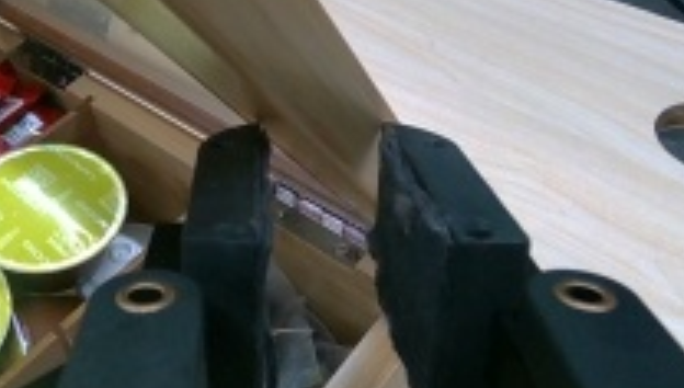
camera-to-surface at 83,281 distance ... 23 cm
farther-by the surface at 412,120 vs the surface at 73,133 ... 11 cm
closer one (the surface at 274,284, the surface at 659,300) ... the surface at 274,284
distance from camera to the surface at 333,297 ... 23 cm
